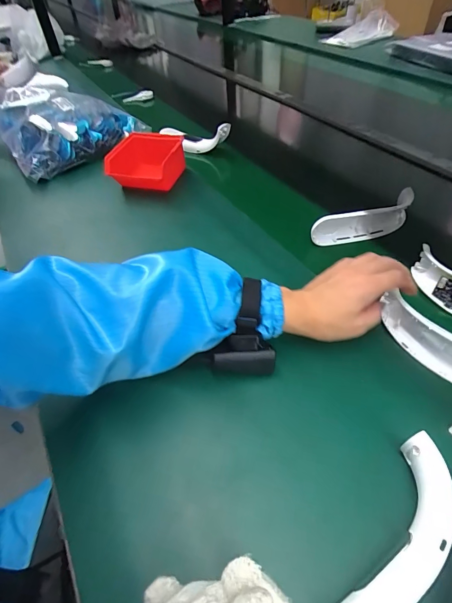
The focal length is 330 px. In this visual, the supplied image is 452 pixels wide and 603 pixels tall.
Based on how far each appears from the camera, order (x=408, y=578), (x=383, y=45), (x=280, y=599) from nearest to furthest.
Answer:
1. (x=280, y=599)
2. (x=408, y=578)
3. (x=383, y=45)

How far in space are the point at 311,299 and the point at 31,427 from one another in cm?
121.7

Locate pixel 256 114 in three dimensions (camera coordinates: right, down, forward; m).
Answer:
(0.233, -1.424, 2.540)

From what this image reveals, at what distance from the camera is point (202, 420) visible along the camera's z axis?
354mm

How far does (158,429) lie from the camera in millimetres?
348

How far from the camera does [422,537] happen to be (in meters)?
0.241

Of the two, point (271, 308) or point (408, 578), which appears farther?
point (271, 308)

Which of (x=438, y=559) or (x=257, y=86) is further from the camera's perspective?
(x=257, y=86)

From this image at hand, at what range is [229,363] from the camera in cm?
35.8

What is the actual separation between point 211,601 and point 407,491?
19.0 centimetres

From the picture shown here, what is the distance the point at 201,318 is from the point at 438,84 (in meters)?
1.331

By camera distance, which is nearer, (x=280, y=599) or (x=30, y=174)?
(x=280, y=599)

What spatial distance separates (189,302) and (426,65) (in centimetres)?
133.0

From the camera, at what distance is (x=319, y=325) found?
356mm

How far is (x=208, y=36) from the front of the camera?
217.7cm

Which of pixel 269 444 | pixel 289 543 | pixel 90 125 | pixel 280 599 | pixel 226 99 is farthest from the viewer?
pixel 226 99

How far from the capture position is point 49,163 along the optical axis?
72.3cm

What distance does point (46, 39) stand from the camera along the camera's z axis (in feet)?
5.105

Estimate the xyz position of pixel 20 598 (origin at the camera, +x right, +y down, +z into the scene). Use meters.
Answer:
(-0.240, 0.347, 0.388)

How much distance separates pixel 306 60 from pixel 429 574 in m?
1.713

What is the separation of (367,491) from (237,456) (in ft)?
0.401

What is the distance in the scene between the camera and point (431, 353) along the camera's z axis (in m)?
0.387

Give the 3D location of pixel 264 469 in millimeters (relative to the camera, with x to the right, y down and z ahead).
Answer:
(38, 165, 327)
